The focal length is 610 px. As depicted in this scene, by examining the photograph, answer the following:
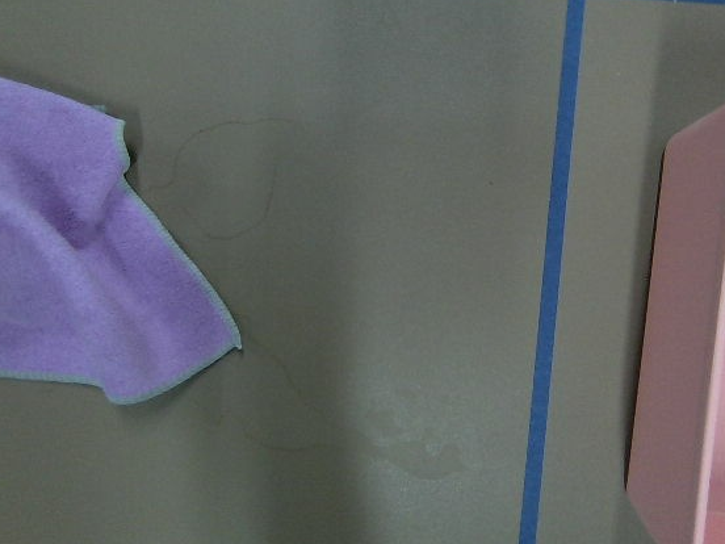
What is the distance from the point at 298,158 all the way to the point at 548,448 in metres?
0.229

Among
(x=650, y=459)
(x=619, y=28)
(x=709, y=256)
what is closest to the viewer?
(x=709, y=256)

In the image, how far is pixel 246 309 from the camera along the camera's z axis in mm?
368

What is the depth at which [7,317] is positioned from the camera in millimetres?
356

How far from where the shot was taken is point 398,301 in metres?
0.363

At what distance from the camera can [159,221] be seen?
0.369 meters

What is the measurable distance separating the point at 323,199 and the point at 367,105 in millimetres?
61

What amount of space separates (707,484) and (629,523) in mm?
125

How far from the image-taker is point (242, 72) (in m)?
0.359

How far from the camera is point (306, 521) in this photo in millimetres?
374

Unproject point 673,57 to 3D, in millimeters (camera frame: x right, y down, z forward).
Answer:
(180, -125, 344)

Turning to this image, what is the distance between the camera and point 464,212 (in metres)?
0.357

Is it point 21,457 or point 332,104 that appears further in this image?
point 21,457

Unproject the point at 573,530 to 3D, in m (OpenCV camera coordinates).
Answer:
(0.127, 0.155, 0.365)

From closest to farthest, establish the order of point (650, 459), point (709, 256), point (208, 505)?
point (709, 256), point (650, 459), point (208, 505)

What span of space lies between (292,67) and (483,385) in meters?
0.220

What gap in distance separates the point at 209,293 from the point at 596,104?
0.832ft

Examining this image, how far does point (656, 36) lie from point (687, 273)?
0.147 meters

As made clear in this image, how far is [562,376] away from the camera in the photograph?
0.360 meters

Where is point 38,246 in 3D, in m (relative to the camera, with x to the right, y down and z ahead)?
(-0.169, -0.014, 0.323)

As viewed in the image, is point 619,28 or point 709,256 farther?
point 619,28

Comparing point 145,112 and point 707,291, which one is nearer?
point 707,291

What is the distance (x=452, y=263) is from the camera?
359 mm
